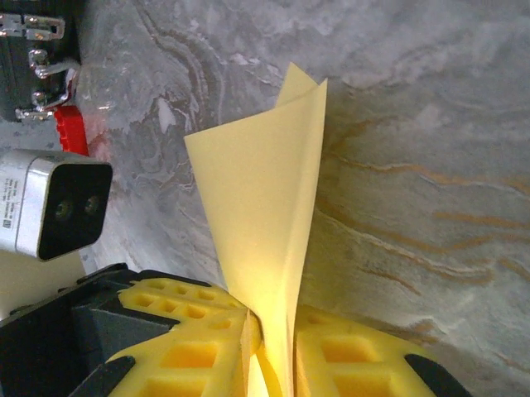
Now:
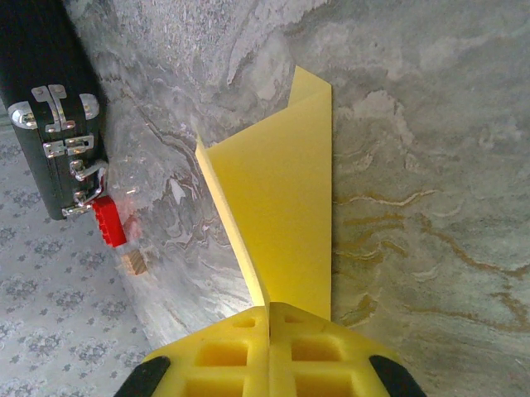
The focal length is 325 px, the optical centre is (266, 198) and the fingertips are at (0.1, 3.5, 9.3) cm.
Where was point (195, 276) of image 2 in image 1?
[167, 223]
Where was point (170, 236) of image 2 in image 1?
[144, 169]
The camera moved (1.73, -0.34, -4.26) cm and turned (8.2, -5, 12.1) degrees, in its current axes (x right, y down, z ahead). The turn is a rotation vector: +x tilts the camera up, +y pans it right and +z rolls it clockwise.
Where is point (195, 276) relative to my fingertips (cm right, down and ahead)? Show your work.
Same point in image 1: (167, 223)
Lens distortion: small
With the camera's turn undone = (167, 223) rotated by (-8.2, 5, -12.1) degrees = (207, 287)
Parallax in x = 207 - 195 = 12 px
Pixels from centre = 207 - 266 = -59 px
Depth = (focal length * move right - pixels from centre * move ahead) / parallax = (325 * 1.73 - (-59) * (-4.26)) / 12 = (562.25 - 251.34) / 12 = 310.91 / 12 = 25.9 cm
Right of the camera = (x - centre x) * depth / focal length = (195 - 266) * 25.9 / 325 = -5.7 cm
Down from the camera = (y - centre y) * depth / focal length = (276 - 198) * 25.9 / 325 = 6.2 cm
From the fingertips = (right, down, depth) - fingertips = (-5.7, 6.2, 25.9) - (0.1, 3.5, 9.3) = (-5.8, 2.7, 16.6) cm
Is that point where the fingertips would close? no
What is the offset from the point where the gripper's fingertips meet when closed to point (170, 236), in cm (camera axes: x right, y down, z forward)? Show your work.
Same point in image 1: (144, 169)
Lens distortion: small
With the camera's turn undone = (144, 169) rotated by (-8.2, 5, -12.1) degrees = (177, 238)
Parallax in x = 177 - 170 = 7 px, too small to triangulate
Depth ≈ 27.3 cm
Right of the camera = (x - centre x) * depth / focal length = (170 - 266) * 27.3 / 325 = -8.1 cm
Down from the camera = (y - centre y) * depth / focal length = (236 - 198) * 27.3 / 325 = 3.2 cm
From the fingertips = (right, down, depth) - fingertips = (-8.1, 3.2, 27.3) - (0.1, 3.5, 9.3) = (-8.2, -0.3, 18.0) cm
Is that point where the fingertips would close? no
